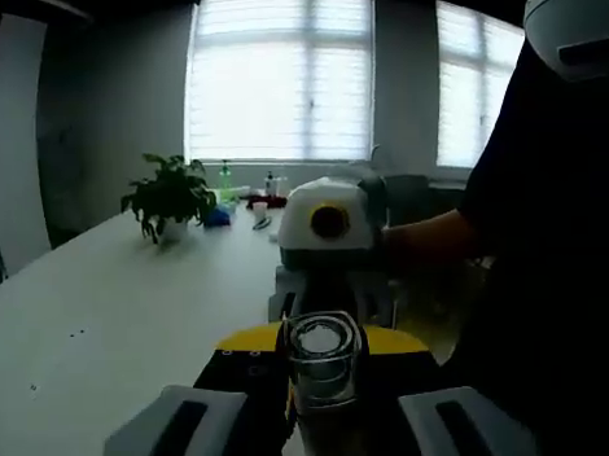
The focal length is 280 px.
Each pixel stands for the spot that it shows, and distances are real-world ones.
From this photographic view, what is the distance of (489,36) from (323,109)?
2063mm

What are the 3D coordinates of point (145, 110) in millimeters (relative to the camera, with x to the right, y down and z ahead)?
(-1645, -1139, 2268)

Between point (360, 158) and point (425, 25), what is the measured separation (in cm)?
154.2

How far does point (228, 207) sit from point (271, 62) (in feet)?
5.33

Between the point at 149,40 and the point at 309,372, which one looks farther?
the point at 149,40

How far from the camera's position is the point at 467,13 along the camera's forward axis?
5.927 ft

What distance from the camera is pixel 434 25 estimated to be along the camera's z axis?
1.91 m

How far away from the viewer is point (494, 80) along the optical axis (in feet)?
6.76

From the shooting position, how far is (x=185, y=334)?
1.834 feet

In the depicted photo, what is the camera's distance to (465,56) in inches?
78.73

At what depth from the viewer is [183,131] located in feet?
7.70

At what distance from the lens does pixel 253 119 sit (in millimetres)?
2356

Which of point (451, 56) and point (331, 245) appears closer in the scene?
point (331, 245)

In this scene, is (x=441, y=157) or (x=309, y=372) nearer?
(x=309, y=372)

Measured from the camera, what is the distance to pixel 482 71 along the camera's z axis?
2.04m

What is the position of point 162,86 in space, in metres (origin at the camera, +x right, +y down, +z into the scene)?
(-1.446, -1.360, 2.198)

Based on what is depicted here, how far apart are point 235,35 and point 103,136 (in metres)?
1.81
